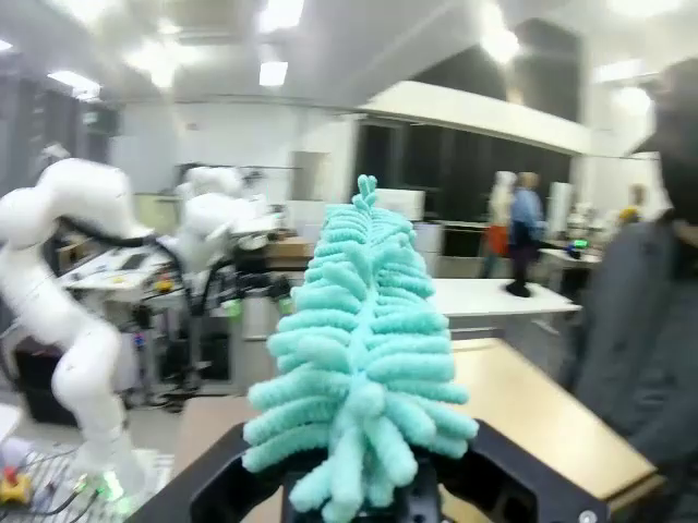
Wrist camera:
The camera's distance to pixel (453,308) comes out to 1.85 m.
In this image, pixel (311,210) is behind pixel (63,372) by roughly 5.57 m.
Measured from the camera, the farther of pixel (119,439) and pixel (398,201) is pixel (398,201).
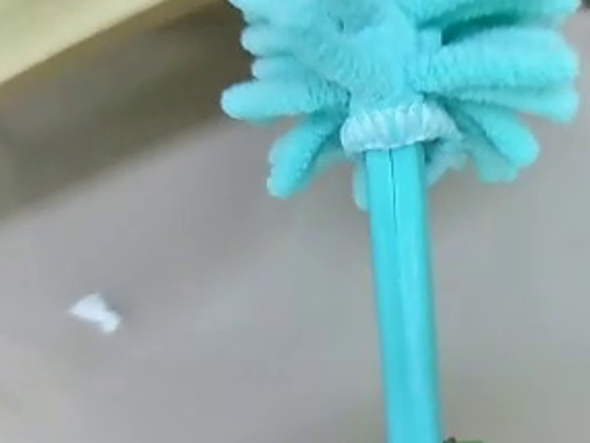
The camera's distance to pixel (508,63) comes out to 0.13 m.
Measured from the camera, the farther of pixel (342,131) and pixel (15,139) is pixel (15,139).
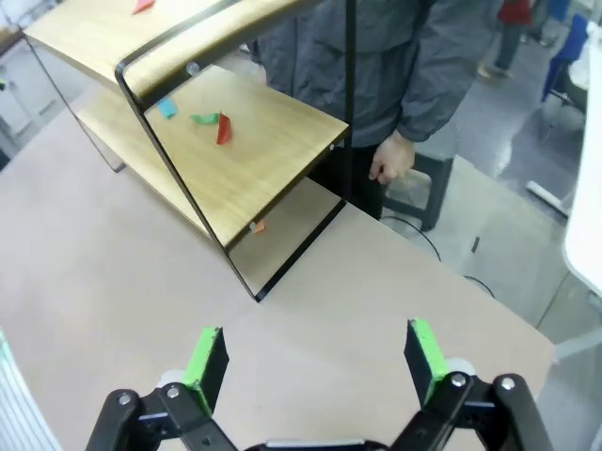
The camera's distance to pixel (264,107) comes out to 0.40 m.
Measured from the camera, the farther of pixel (305,137) and pixel (514,86) is pixel (514,86).
